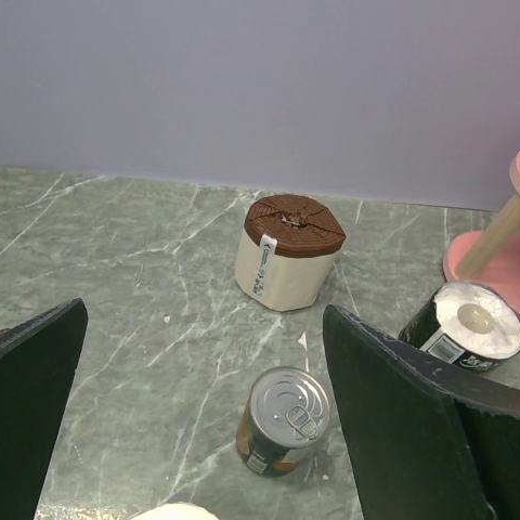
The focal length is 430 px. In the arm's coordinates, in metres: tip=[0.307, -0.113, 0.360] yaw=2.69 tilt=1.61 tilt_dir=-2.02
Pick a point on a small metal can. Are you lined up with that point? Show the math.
Small metal can: at (284, 419)
Where the gripper would land if it went straight down: (173, 516)
Error right in the picture ≈ 0.089 m
Error up in the picture ≈ 0.057 m
Picture right, in the arm's axes = (cos(yaw), sin(yaw)) = (cos(2.69), sin(2.69)) = (-0.900, 0.436)
Picture up, in the arm's axes = (-sin(yaw), cos(yaw)) = (-0.436, -0.900)
Move = error right × picture right + error up × picture up = 0.089 × (-0.900, 0.436) + 0.057 × (-0.436, -0.900) = (-0.105, -0.012) m
Goal = tip + move = (0.307, -0.113) + (-0.105, -0.012) = (0.202, -0.125) m
Distance to move = √((-0.105)² + (-0.012)²) = 0.106 m
Lined up (within 0.02 m)? 0.106 ≥ 0.02, so no
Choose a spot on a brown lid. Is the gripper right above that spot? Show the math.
Brown lid: at (306, 230)
Where the gripper would land if it went straight down: (173, 516)
Error right in the picture ≈ 0.132 m
Error up in the picture ≈ 0.282 m
Picture right, in the arm's axes = (cos(yaw), sin(yaw)) = (cos(2.69), sin(2.69)) = (-0.900, 0.436)
Picture up, in the arm's axes = (-sin(yaw), cos(yaw)) = (-0.436, -0.900)
Move = error right × picture right + error up × picture up = 0.132 × (-0.900, 0.436) + 0.282 × (-0.436, -0.900) = (-0.242, -0.196) m
Goal = tip + move = (0.307, -0.113) + (-0.242, -0.196) = (0.065, -0.309) m
Distance to move = √((-0.242)² + (-0.196)²) = 0.311 m
Lined up (within 0.02 m)? 0.311 ≥ 0.02, so no
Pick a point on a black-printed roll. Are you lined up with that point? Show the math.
Black-printed roll: at (465, 325)
Where the gripper would land if it went straight down: (173, 516)
Error right in the picture ≈ 0.297 m
Error up in the picture ≈ 0.167 m
Picture right, in the arm's axes = (cos(yaw), sin(yaw)) = (cos(2.69), sin(2.69)) = (-0.900, 0.436)
Picture up, in the arm's axes = (-sin(yaw), cos(yaw)) = (-0.436, -0.900)
Move = error right × picture right + error up × picture up = 0.297 × (-0.900, 0.436) + 0.167 × (-0.436, -0.900) = (-0.340, -0.021) m
Goal = tip + move = (0.307, -0.113) + (-0.340, -0.021) = (-0.033, -0.134) m
Distance to move = √((-0.340)² + (-0.021)²) = 0.341 m
Lined up (within 0.02 m)? 0.341 ≥ 0.02, so no
